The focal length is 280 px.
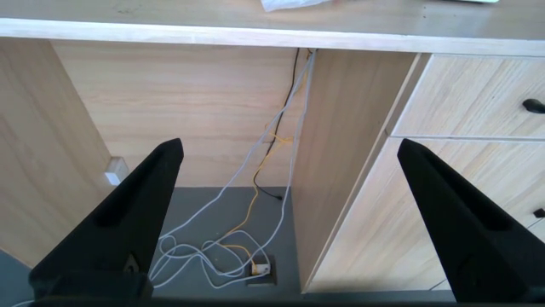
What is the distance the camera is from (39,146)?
2.487ft

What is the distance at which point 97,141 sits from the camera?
1029 mm

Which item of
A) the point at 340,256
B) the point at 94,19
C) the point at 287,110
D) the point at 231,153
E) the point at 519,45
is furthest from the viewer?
the point at 231,153

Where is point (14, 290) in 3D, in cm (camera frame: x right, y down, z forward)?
(-90.3, 45.1, 97.3)

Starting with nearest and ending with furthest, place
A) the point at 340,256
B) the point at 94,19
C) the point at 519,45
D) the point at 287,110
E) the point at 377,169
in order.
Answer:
1. the point at 94,19
2. the point at 519,45
3. the point at 377,169
4. the point at 340,256
5. the point at 287,110

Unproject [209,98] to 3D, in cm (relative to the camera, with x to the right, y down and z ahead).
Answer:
(-22.1, -20.3, 95.1)

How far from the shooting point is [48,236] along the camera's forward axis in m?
0.80

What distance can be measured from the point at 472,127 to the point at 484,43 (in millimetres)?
132

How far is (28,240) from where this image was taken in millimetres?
740

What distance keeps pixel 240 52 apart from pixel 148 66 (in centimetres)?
28.7

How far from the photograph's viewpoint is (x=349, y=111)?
562mm

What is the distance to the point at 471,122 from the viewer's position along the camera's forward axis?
385 mm

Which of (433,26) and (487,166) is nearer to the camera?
(433,26)

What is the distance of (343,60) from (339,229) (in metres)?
0.36

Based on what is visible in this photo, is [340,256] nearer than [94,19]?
No

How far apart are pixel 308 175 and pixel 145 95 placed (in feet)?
1.98

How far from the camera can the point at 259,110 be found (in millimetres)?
993

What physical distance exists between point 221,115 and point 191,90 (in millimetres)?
136

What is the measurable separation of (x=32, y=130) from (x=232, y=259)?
2.509 ft

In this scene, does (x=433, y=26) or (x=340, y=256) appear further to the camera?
(x=340, y=256)

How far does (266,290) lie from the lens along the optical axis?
1.05 m

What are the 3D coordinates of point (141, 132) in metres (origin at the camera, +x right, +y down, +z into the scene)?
(-0.501, -0.099, 1.053)

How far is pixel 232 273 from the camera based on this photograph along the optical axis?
108.2 centimetres
